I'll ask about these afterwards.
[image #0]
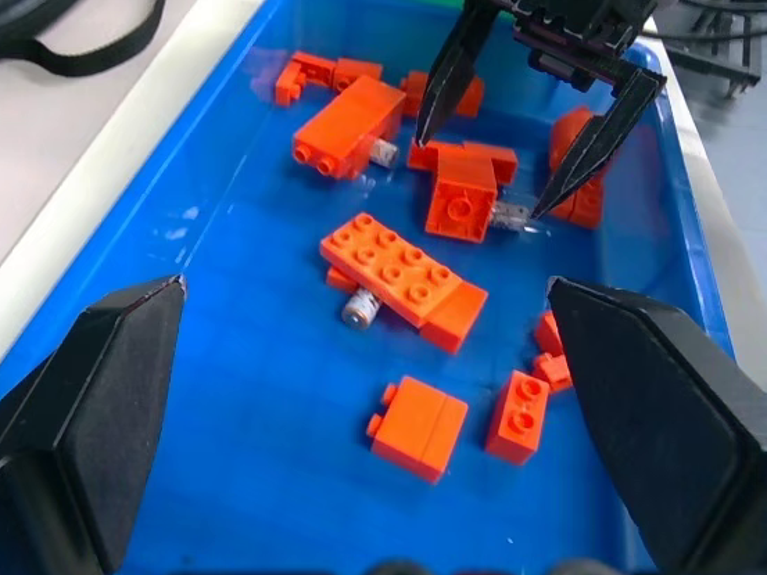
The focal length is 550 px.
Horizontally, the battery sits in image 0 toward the right.
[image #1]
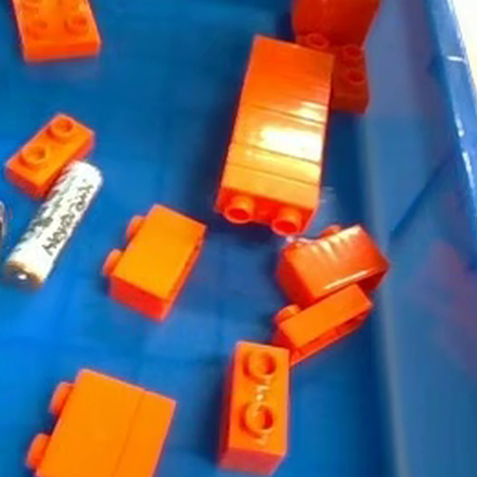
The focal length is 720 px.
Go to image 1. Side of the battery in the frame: left.
